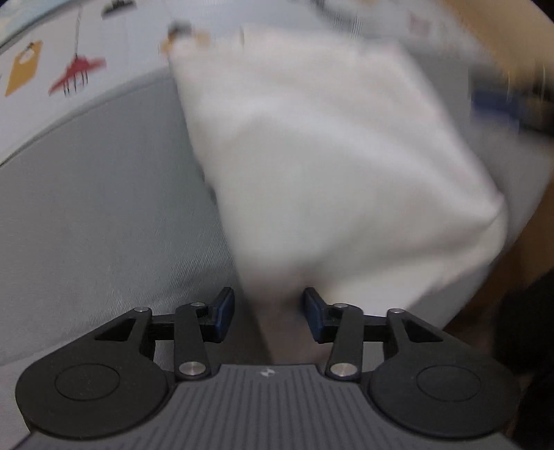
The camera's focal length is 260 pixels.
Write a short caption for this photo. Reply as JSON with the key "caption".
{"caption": "A black gripper reaching towards a crumpled pale cloth on a grey surface"}
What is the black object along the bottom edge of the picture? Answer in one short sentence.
It is the gripper, with two dark fingers pointing into the scene.
Distance from camera to the point seen at 86,207: does it exceed 30 cm? (yes/no)
no
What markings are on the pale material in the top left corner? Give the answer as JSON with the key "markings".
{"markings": "small colourful printed shapes, including red and yellow-brown ones"}
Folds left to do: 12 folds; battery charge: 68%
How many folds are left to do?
12 folds
Looking at this photo, what's the depth of the point at 194,209? Reply in plain English.
Relative to the camera, the point at 194,209 sits at a depth of 17 cm.
